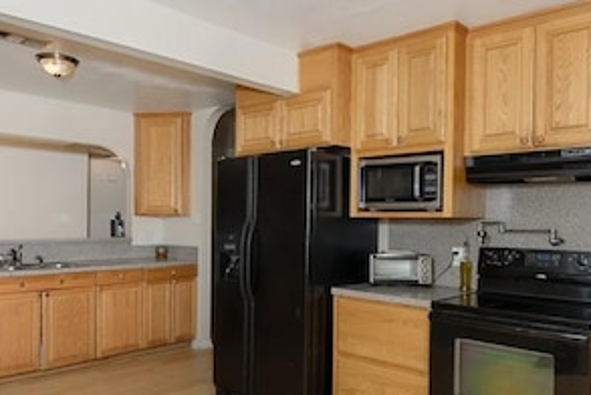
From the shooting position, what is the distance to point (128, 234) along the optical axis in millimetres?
5665

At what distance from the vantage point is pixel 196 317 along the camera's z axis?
543 cm

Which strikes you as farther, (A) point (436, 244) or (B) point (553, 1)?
(A) point (436, 244)

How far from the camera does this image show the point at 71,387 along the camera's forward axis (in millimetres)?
4104

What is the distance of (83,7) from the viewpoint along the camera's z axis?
2.49 metres

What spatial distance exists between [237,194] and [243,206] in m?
0.10

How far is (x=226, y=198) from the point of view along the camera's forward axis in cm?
373

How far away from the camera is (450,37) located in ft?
9.68

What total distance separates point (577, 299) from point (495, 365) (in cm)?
62

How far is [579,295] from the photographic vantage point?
2.77 m

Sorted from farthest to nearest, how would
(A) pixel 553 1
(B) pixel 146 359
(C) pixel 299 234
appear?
(B) pixel 146 359 → (C) pixel 299 234 → (A) pixel 553 1

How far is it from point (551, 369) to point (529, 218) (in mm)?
975

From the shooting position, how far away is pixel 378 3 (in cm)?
270

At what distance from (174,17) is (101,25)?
1.39ft

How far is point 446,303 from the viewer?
8.90ft

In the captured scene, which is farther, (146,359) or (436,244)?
(146,359)

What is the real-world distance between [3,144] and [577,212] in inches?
209

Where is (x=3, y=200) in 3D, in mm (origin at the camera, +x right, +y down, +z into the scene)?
(-3013, 41, 5598)

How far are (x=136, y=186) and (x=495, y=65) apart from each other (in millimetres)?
3807

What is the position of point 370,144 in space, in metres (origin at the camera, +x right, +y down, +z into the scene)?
(0.46, -0.32, 3.29)

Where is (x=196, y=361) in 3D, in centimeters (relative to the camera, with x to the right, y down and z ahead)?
(-90, 151, 487)

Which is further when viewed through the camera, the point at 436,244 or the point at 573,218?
the point at 436,244

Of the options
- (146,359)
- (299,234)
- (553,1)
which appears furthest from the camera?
(146,359)
